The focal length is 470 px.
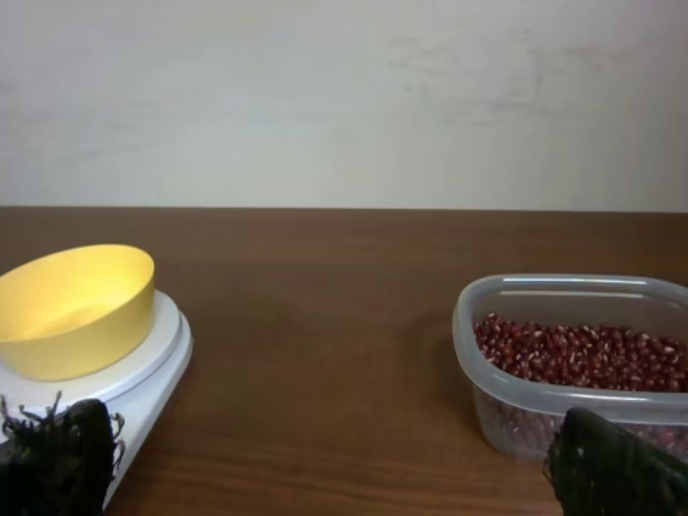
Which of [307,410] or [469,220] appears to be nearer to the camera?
[307,410]

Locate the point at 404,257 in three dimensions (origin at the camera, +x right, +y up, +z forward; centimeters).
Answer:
(6.6, 0.1, 51.3)

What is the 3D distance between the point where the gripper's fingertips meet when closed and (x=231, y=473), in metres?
0.22

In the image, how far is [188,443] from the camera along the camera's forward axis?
12.01 inches

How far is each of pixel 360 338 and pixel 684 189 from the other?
47.2 cm

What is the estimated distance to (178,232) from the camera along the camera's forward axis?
0.59 meters

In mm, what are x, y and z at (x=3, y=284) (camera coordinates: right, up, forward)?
(-250, -19, 335)

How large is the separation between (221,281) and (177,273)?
0.190 ft

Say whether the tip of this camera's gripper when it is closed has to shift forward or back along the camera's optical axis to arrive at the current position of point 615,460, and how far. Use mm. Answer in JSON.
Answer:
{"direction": "back", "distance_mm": 18}

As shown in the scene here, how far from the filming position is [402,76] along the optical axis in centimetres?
54.9

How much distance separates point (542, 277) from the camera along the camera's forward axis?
325 mm

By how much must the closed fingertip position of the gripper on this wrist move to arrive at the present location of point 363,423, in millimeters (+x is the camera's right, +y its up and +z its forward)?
(14, -77, 219)

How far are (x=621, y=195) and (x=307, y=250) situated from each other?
40.1 centimetres

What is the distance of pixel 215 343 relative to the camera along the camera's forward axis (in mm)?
397

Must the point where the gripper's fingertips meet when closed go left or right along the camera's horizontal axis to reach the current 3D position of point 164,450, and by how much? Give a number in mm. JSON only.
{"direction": "left", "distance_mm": 116}

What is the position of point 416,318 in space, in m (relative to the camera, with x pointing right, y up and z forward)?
(0.064, -0.054, 0.414)

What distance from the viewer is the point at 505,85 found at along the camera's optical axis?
54.1 centimetres

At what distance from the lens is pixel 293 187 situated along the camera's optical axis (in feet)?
2.08

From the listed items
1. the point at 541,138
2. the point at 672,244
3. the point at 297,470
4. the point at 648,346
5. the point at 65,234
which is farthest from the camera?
the point at 65,234

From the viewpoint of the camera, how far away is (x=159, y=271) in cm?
51.0

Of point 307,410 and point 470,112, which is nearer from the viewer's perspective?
point 307,410

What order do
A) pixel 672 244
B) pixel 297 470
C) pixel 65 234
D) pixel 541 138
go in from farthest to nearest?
pixel 65 234
pixel 541 138
pixel 672 244
pixel 297 470

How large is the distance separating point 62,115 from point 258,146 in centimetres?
27.6

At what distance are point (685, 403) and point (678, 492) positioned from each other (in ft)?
0.66

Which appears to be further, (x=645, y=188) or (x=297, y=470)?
(x=645, y=188)

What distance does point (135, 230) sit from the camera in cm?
60.9

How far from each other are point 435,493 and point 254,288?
0.886 feet
